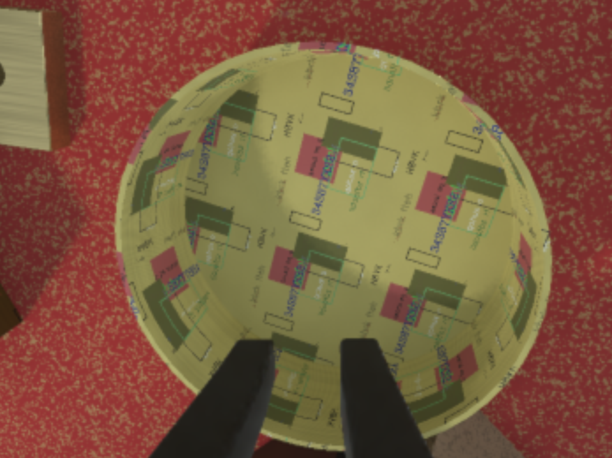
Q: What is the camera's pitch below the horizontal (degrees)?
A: about 65°
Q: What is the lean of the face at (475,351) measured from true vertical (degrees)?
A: about 5°
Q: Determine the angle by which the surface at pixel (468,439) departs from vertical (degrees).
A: about 19°
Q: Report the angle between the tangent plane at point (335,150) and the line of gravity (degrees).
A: about 90°
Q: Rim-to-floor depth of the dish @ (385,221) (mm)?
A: about 43 mm
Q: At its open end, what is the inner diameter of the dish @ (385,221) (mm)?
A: about 144 mm
